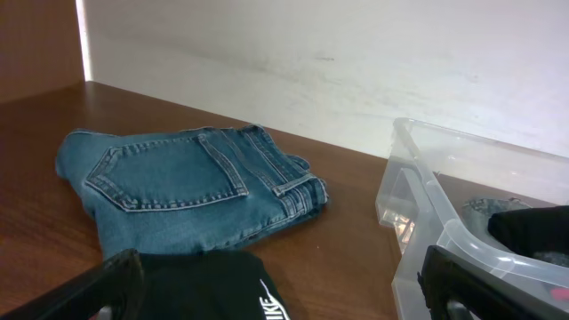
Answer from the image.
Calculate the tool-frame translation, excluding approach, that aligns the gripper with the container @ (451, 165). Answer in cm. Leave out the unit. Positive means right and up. [25.2, -12.7]
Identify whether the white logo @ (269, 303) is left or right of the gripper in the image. left
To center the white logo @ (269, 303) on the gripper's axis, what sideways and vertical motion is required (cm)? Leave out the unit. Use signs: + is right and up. [-1.2, -13.2]
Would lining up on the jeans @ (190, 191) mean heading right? no
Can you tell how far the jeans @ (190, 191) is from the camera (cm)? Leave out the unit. 31.1
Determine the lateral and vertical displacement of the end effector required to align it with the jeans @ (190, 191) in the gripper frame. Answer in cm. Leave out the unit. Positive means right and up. [-10.2, -9.4]
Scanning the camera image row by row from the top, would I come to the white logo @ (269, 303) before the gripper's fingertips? no
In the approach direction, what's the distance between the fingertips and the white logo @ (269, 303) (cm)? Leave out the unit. 8.6
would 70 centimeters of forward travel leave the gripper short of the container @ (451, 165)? no
